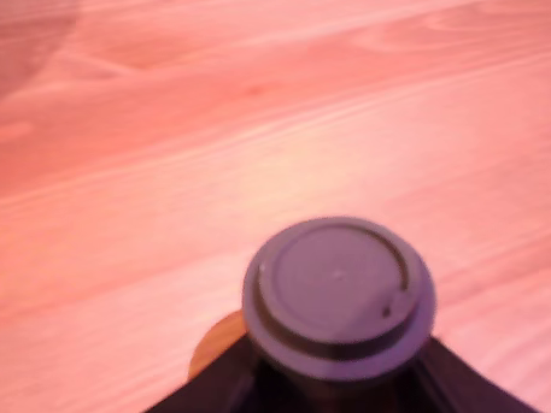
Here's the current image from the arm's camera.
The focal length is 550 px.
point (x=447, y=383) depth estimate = 9.2 cm
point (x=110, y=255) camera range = 15.2 cm
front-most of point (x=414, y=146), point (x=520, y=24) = Point (x=414, y=146)
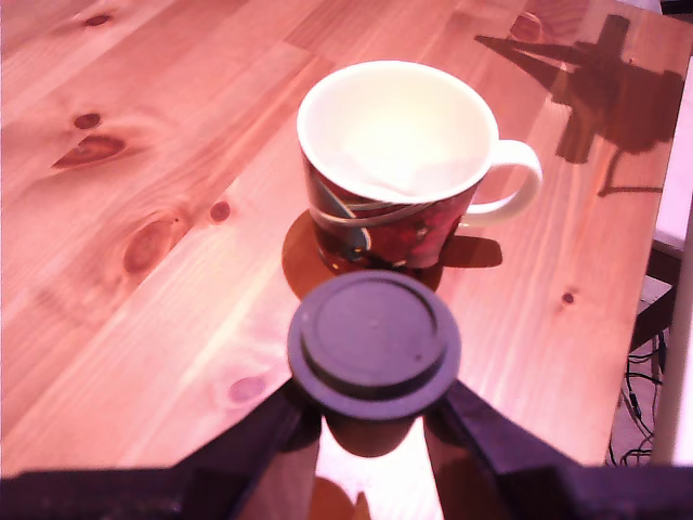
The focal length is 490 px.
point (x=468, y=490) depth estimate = 8.9 cm
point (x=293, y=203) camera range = 27.6 cm
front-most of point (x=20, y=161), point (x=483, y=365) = Point (x=483, y=365)
